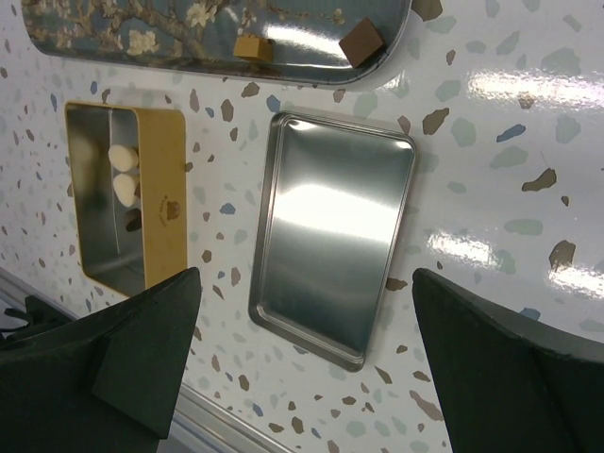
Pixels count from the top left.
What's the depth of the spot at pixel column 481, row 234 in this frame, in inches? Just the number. 9.5
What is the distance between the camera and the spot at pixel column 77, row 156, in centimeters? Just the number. 38.1
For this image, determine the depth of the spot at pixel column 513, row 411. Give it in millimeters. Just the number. 76
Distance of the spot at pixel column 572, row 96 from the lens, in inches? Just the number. 8.0
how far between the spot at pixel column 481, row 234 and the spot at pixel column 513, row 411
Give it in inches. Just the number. 7.2
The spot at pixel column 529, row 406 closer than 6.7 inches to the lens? yes
